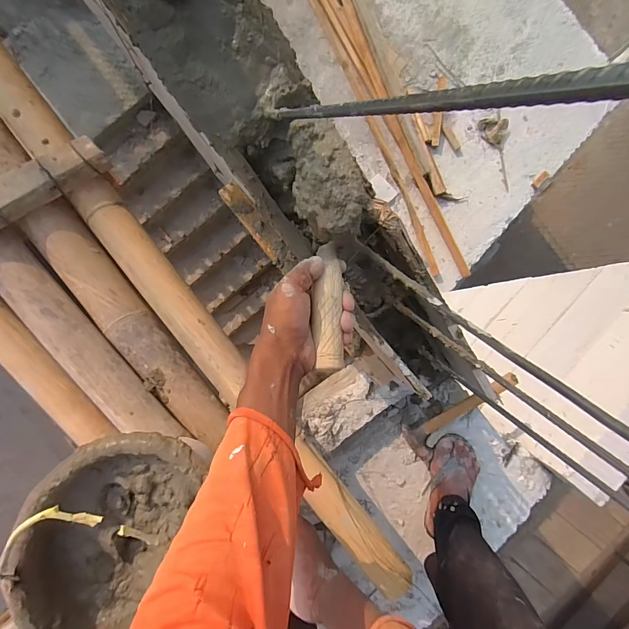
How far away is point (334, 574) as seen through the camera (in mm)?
368

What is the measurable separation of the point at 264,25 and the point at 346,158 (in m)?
0.18

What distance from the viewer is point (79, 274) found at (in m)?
0.63

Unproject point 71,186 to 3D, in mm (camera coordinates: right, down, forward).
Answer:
(-416, -219, 627)

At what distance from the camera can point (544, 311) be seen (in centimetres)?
122.0

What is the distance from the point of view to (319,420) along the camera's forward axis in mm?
764

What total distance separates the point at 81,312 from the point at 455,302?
6.087ft

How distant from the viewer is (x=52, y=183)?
0.61 m

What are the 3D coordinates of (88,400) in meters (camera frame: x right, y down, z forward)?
(-0.380, 0.144, 0.617)

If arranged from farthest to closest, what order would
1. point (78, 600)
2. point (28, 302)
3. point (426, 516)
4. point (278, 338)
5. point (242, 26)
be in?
point (426, 516), point (28, 302), point (78, 600), point (242, 26), point (278, 338)

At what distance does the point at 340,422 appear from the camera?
761 mm

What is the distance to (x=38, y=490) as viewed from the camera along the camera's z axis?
1.401ft

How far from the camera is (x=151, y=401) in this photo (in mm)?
646

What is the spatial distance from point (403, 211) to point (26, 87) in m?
2.42

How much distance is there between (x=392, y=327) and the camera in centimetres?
69.3

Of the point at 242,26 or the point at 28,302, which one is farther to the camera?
the point at 28,302

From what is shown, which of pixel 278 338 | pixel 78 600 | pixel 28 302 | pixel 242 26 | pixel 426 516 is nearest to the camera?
pixel 278 338

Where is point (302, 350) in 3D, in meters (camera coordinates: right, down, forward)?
(-0.012, 0.035, 0.361)

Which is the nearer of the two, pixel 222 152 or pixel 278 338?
pixel 278 338

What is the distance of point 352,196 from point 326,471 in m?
0.52

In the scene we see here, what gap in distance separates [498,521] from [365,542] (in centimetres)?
36.9

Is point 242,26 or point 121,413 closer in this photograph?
point 242,26

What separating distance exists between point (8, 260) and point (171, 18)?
485 millimetres
